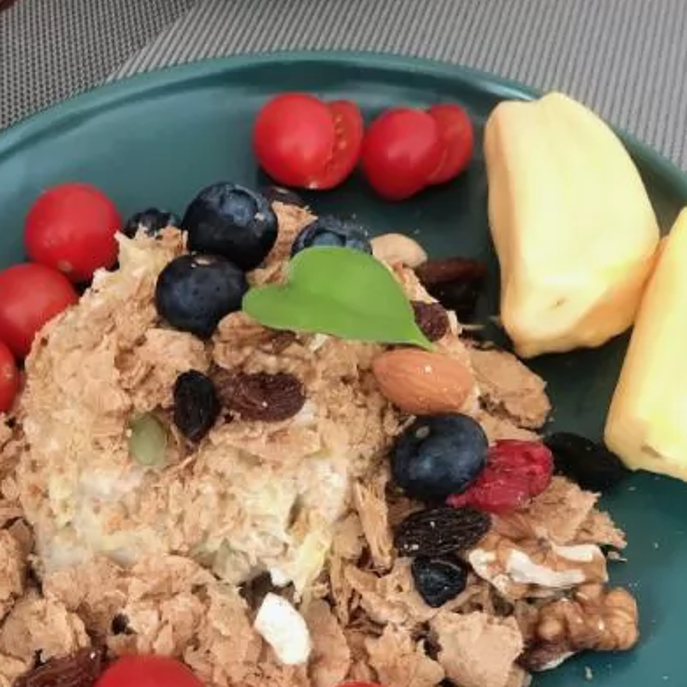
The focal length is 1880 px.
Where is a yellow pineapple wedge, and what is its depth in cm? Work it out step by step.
Pixel: (566, 225)
Opposite edges: (545, 95), (584, 345)
Span in the image = sqrt((584 - 545)^2 + (345 - 95)^2) = 253 px
Actual span ≈ 5.8 cm
Depth = focal length * actual span / span in the image = 1880 * 5.8 / 253 = 43.1 cm
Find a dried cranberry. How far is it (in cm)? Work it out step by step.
Pixel: (508, 478)
Opposite edges: (455, 506), (549, 450)
Span in the image = sqrt((549 - 455)^2 + (506 - 450)^2) = 109 px
Actual span ≈ 2.3 cm
Depth = focal length * actual span / span in the image = 1880 * 2.3 / 109 = 39.7 cm
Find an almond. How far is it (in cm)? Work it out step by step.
Pixel: (422, 380)
Opposite edges: (373, 368), (471, 390)
Span in the image = sqrt((471 - 373)^2 + (390 - 368)^2) = 100 px
Actual span ≈ 2.1 cm
Depth = focal length * actual span / span in the image = 1880 * 2.1 / 100 = 39.5 cm
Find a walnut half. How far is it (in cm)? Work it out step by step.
Pixel: (580, 626)
Opposite edges: (520, 658), (636, 605)
Span in the image = sqrt((636 - 520)^2 + (658 - 605)^2) = 128 px
Actual span ≈ 2.6 cm
Depth = focal length * actual span / span in the image = 1880 * 2.6 / 128 = 38.2 cm
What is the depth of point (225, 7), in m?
0.57
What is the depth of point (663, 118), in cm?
53.5
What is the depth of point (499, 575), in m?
0.39
